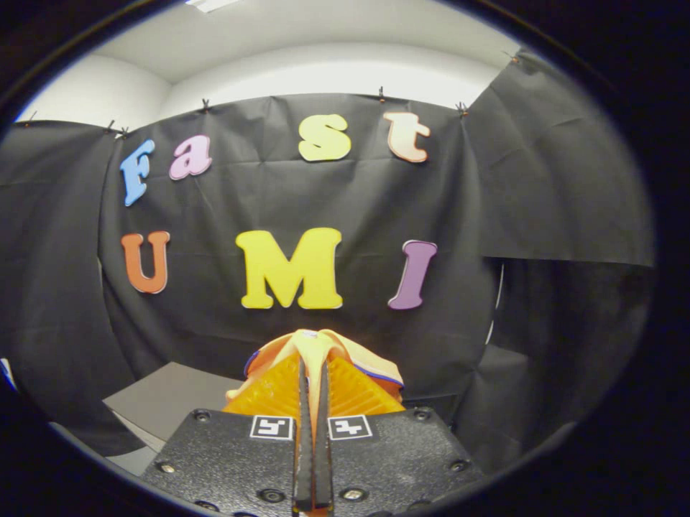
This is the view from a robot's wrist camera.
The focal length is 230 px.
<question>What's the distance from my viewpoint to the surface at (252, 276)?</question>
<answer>70.6 cm</answer>
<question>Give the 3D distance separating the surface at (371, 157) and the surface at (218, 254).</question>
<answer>63.3 cm</answer>
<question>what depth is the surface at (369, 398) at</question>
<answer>8.4 cm</answer>
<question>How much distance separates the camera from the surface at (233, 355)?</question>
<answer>72.3 cm</answer>
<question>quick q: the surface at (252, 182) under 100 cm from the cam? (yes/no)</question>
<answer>yes</answer>
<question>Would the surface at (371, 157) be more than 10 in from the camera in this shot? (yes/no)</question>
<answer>yes</answer>
